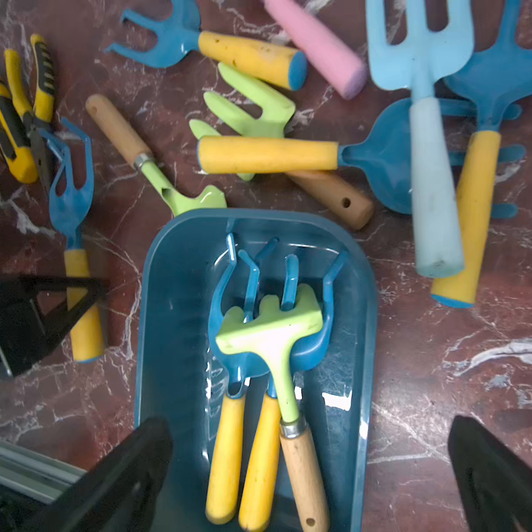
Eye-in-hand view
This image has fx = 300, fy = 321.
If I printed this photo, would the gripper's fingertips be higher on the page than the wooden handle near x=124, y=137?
no
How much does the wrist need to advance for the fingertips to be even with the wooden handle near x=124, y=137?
around 23.2 centimeters
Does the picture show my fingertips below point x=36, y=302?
yes
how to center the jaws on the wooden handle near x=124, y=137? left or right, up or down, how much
left by 17.2 centimeters and up by 6.0 centimeters
